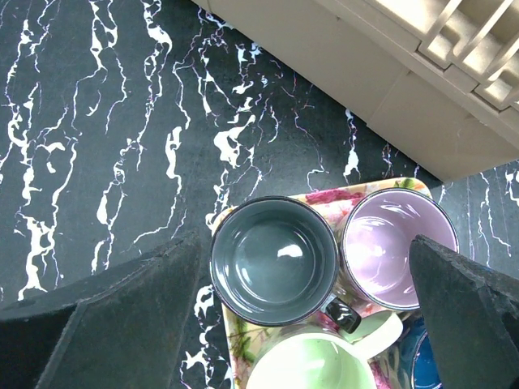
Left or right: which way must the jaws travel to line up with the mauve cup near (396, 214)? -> right
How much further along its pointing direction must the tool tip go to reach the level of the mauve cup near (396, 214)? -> 9.6 centimetres
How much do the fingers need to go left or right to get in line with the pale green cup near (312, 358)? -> 0.4 centimetres right
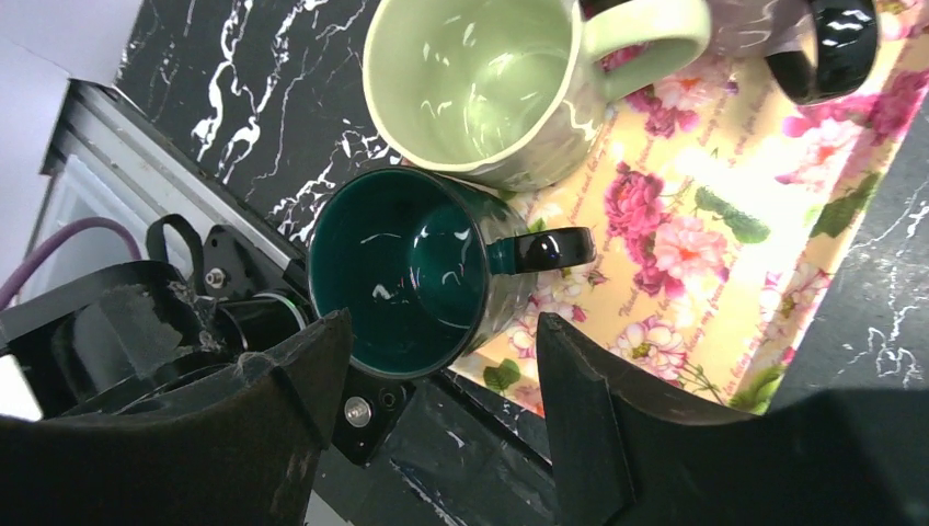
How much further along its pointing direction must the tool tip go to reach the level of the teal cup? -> 8.7 centimetres
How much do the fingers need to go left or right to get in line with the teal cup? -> 1.0 centimetres left
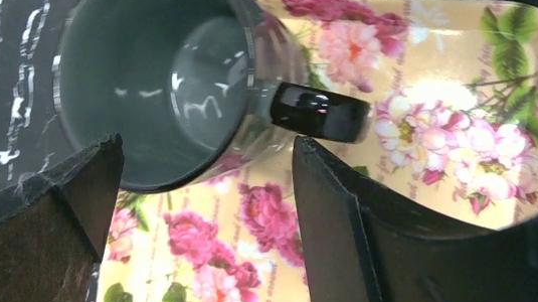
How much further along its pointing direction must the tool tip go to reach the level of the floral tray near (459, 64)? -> 5.1 centimetres
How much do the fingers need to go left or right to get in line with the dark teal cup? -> 1.5 centimetres left
